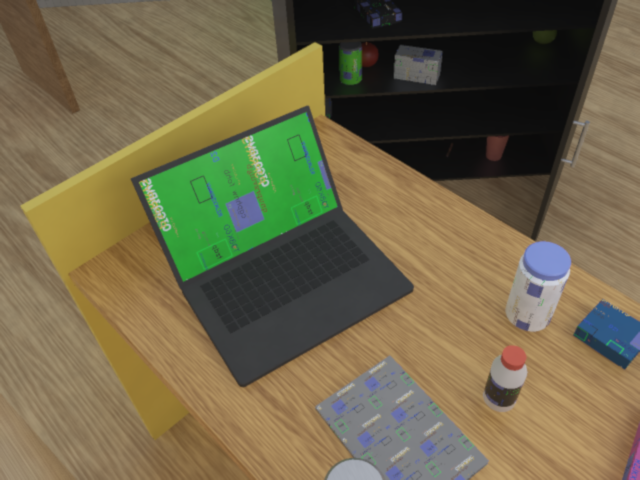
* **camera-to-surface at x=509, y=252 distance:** 106.1 centimetres
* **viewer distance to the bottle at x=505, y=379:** 81.1 centimetres
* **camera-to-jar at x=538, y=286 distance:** 87.0 centimetres
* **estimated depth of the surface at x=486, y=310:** 98.4 centimetres
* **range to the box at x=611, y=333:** 91.5 centimetres
